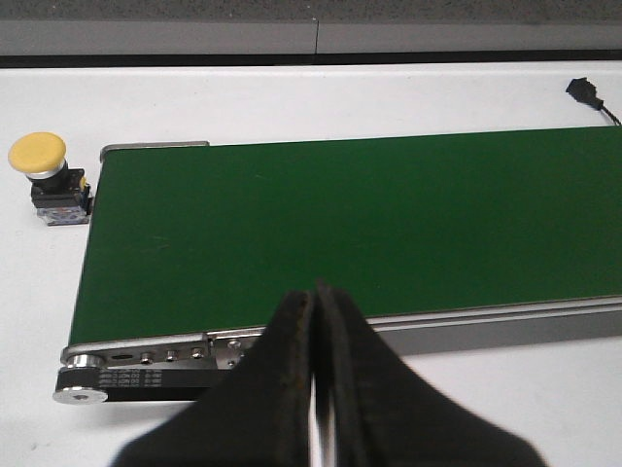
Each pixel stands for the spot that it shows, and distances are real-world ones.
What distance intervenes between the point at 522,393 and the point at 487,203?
0.134 m

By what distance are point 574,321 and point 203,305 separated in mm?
255

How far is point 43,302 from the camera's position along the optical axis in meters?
0.356

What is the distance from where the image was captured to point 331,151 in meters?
0.370

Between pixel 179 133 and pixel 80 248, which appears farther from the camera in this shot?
pixel 179 133

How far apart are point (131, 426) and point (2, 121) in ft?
1.074

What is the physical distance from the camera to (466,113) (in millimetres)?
505

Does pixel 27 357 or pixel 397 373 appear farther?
pixel 27 357

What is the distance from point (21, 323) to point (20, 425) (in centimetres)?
7.2

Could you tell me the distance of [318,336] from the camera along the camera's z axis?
0.112m

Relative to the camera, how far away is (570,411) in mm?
329

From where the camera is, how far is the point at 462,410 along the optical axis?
0.221ft

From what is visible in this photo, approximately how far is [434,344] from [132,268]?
0.213 metres

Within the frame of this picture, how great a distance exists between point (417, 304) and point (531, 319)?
8.1 centimetres

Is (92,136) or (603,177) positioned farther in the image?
(92,136)

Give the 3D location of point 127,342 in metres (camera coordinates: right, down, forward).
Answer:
(-0.104, 0.074, 0.272)

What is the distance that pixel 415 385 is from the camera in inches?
2.91

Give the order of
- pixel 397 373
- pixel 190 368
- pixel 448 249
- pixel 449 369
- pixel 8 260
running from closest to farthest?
pixel 397 373, pixel 190 368, pixel 448 249, pixel 449 369, pixel 8 260

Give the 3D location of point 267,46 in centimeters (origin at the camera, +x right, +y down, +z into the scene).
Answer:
(-4.8, -18.1, 52.3)

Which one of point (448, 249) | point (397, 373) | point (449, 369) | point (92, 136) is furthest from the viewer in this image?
point (92, 136)

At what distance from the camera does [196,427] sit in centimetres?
6.3

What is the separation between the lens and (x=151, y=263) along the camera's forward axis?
0.998ft

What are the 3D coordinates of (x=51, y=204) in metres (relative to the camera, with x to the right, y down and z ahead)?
(-0.202, -0.006, 0.374)
